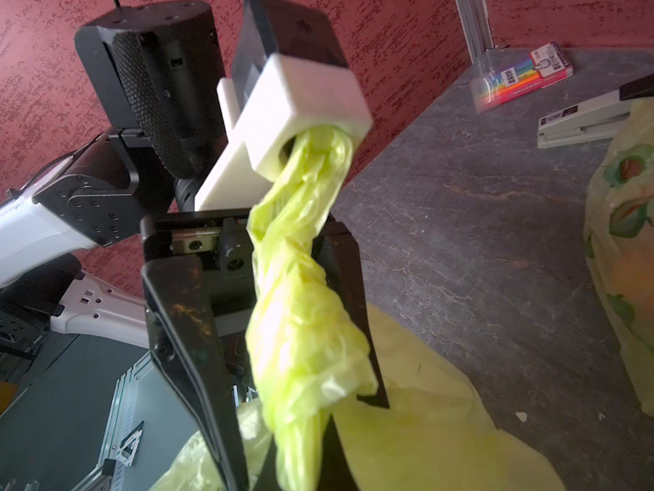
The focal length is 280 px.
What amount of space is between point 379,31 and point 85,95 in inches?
22.89

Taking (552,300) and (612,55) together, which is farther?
(612,55)

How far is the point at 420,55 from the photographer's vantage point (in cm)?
66.0

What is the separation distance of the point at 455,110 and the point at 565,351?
47.0 centimetres

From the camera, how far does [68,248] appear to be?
0.687 ft

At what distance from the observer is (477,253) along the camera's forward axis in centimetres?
42.9

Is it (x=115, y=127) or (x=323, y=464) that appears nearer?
(x=323, y=464)

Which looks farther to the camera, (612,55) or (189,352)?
(612,55)

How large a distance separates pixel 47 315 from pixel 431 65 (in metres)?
0.834

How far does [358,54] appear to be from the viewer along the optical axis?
0.604m

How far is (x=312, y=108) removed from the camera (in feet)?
0.255

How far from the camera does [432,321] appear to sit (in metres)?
0.412

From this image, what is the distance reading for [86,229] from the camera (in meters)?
0.191

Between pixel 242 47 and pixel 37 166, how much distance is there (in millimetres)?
652

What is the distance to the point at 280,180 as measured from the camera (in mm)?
94

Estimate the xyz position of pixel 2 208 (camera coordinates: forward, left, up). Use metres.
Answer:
(0.196, 0.259, 0.028)

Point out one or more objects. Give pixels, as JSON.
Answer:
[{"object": "twisted handle", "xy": [293, 306]}]

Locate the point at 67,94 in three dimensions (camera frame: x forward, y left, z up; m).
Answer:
(0.440, 0.454, 0.246)
